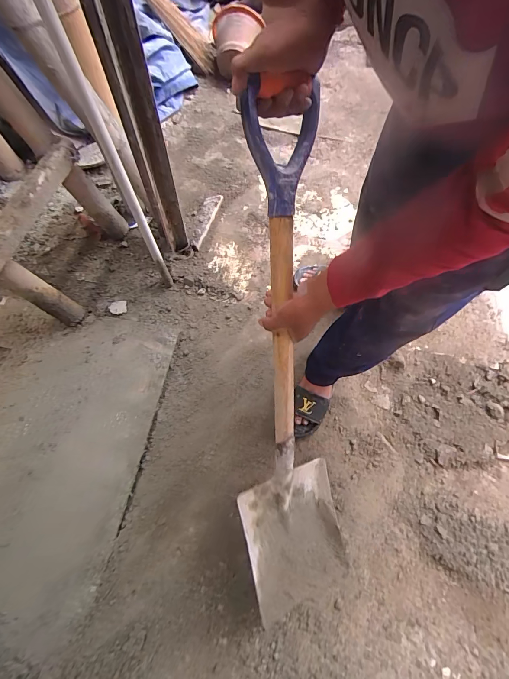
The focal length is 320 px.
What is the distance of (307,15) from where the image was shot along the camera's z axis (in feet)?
1.133

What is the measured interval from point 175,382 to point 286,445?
1.449 feet

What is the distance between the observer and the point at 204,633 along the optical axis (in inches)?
28.26

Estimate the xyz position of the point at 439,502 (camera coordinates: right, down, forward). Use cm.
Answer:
(49.9, 43.8, 85.2)

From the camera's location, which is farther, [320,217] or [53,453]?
[320,217]

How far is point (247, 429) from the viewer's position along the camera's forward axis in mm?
884

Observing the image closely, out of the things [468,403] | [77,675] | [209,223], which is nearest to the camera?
[77,675]

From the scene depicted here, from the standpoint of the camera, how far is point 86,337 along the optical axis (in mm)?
937

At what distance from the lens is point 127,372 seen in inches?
36.09

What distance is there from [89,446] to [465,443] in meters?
1.044

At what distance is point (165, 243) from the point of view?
1058 millimetres

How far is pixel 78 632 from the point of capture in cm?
70.0

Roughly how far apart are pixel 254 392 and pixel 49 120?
3.874ft

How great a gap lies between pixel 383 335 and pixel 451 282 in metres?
0.159

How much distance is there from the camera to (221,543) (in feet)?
2.585

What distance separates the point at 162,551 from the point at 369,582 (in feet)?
1.652

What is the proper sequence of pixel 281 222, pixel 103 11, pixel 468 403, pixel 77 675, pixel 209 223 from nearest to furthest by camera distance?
pixel 281 222 → pixel 103 11 → pixel 77 675 → pixel 468 403 → pixel 209 223

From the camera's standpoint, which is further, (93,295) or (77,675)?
(93,295)

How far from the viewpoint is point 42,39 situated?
0.631 meters

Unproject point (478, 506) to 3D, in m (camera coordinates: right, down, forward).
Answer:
(0.597, 0.446, 0.844)

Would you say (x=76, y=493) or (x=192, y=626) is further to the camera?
(x=76, y=493)

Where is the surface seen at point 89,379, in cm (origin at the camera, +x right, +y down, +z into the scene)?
(-46.9, 11.5, 90.2)

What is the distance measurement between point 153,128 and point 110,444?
2.526 ft
